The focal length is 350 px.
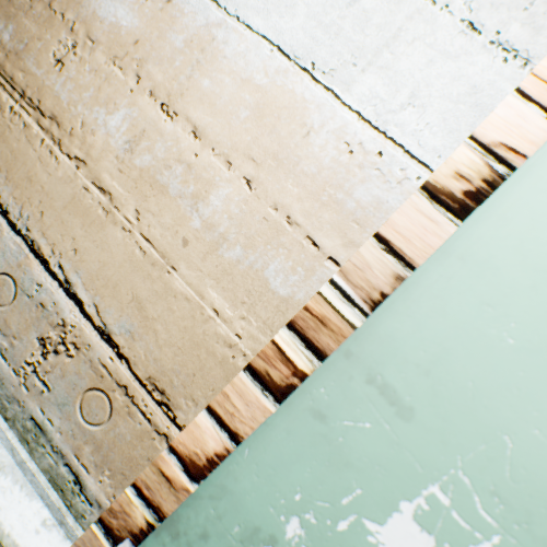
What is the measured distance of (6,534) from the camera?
1.00 meters

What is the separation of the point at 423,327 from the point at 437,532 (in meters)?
0.29

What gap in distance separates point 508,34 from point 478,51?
0.08 m

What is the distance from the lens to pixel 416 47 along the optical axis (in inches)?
36.1

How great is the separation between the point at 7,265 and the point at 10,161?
0.36 m

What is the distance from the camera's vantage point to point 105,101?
3.50 feet

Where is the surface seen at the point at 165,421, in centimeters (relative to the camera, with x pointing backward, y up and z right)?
(-102, -43, -32)

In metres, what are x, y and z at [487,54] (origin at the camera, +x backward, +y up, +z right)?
(-0.89, 0.55, 0.53)

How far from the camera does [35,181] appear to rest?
1105 mm

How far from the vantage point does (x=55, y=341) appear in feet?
3.55

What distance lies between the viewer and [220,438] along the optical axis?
67cm

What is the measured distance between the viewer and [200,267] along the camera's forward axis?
1.01 m

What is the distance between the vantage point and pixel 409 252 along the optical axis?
62 centimetres

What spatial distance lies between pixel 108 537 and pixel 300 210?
2.79 ft

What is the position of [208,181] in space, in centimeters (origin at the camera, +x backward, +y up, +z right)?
(-101, 27, -19)

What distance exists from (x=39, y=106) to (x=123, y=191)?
0.45 metres

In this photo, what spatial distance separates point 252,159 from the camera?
986mm

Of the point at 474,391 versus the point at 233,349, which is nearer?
the point at 474,391

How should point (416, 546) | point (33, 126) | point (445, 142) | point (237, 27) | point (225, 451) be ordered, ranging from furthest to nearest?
point (33, 126) → point (237, 27) → point (445, 142) → point (225, 451) → point (416, 546)

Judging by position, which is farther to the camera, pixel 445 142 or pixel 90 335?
pixel 90 335

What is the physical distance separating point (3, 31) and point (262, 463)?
5.23 ft

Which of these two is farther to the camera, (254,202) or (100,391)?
(100,391)

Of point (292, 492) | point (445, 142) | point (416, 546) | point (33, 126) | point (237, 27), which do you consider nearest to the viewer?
point (416, 546)
